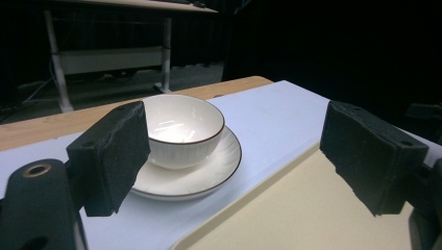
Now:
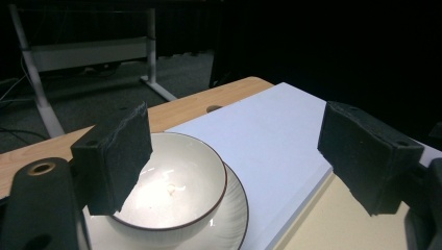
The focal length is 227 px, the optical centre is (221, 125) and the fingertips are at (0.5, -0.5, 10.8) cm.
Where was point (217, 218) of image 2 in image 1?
[216, 162]
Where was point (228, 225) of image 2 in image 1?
[224, 167]
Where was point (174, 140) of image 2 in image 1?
[185, 100]
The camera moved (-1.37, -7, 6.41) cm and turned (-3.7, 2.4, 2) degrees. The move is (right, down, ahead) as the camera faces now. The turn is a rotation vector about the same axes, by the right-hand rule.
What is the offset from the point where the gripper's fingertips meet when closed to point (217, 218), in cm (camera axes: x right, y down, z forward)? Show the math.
In image 1: (216, 162)
Lens distortion: small
Corrected for the turn = (216, 162) rotated by (3.7, -2.4, -2) degrees = (208, 147)
Shift in y = 147 - 218 = -71 px
Pixels from centre = 147 - 125 = 22 px
Depth = (focal length × move down - pixels from centre × move ahead) / shift = (227 × (-7) - 22 × 6.41) / (-71) = (-1589 - 141.02) / (-71) = -1730.02 / (-71) = 24.4 cm
Right of the camera = (x - centre x) × depth / focal length = (217 - 221) × 24.4 / 227 = -0.4 cm
Down from the camera = (y - centre y) × depth / focal length = (218 - 125) × 24.4 / 227 = 10.0 cm
Offset = (right, down, depth) - fingertips = (-0.4, 10.0, 24.4) - (0.5, -0.5, 10.8) = (-0.9, 10.5, 13.6) cm
Is that point where the fingertips would close? no
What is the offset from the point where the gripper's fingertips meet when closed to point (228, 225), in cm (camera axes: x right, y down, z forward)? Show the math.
In image 1: (224, 167)
Lens distortion: small
Corrected for the turn = (224, 167) rotated by (3.7, -2.4, -2) degrees = (216, 152)
Shift in y = 152 - 225 = -73 px
Pixels from centre = 152 - 125 = 27 px
Depth = (focal length × move down - pixels from centre × move ahead) / shift = (227 × (-7) - 27 × 6.41) / (-73) = (-1589 - 173.07) / (-73) = -1762.07 / (-73) = 24.1 cm
Right of the camera = (x - centre x) × depth / focal length = (228 - 221) × 24.1 / 227 = 0.7 cm
Down from the camera = (y - centre y) × depth / focal length = (225 - 125) × 24.1 / 227 = 10.6 cm
Offset = (right, down, depth) - fingertips = (0.7, 10.6, 24.1) - (0.5, -0.5, 10.8) = (0.2, 11.1, 13.3) cm
Is that point where the fingertips would close? no
